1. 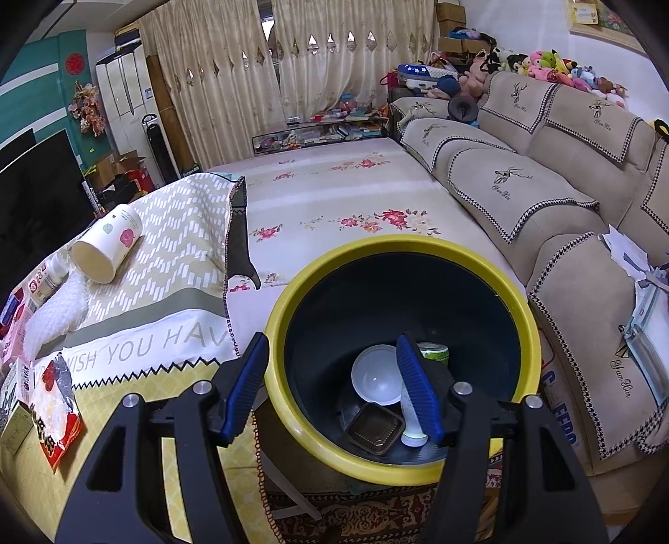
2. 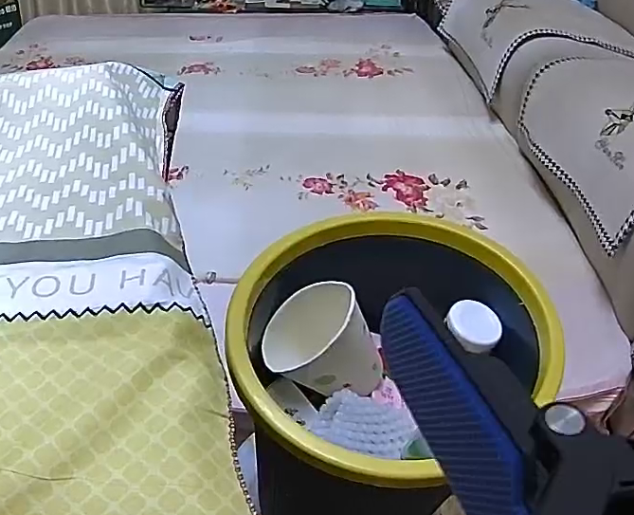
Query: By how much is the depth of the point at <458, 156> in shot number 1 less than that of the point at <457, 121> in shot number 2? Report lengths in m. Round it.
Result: 0.58
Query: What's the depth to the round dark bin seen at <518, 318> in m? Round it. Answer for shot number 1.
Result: 0.18
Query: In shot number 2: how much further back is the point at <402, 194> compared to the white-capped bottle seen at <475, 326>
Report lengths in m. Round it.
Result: 0.90
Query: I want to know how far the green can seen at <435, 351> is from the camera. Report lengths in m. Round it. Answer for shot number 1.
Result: 0.28
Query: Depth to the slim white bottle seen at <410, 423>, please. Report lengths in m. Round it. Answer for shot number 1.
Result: 0.29
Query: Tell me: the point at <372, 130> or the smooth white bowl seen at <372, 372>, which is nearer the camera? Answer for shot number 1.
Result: smooth white bowl seen at <372, 372>
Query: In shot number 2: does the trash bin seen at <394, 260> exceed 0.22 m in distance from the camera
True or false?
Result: true
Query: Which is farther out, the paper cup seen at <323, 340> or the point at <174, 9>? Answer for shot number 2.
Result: point at <174, 9>
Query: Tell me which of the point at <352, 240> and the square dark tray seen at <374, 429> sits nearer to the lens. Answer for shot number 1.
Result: square dark tray seen at <374, 429>
